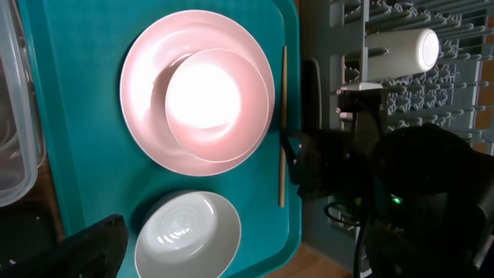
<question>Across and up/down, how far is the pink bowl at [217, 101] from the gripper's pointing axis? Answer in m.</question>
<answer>left: 0.037 m, then down: 0.022 m</answer>
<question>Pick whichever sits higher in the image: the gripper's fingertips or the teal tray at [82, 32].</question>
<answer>the teal tray at [82, 32]</answer>
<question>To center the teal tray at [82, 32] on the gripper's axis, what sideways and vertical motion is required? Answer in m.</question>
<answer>left: 0.157 m, then up: 0.060 m</answer>
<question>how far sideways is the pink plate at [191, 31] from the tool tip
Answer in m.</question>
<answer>left: 0.064 m</answer>
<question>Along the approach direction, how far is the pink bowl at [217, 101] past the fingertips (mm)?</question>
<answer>about 228 mm</answer>
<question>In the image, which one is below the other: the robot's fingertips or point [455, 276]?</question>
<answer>point [455, 276]</answer>
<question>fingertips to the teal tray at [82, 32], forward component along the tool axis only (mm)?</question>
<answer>about 187 mm</answer>
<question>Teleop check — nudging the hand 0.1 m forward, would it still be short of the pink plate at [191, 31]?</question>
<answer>yep</answer>
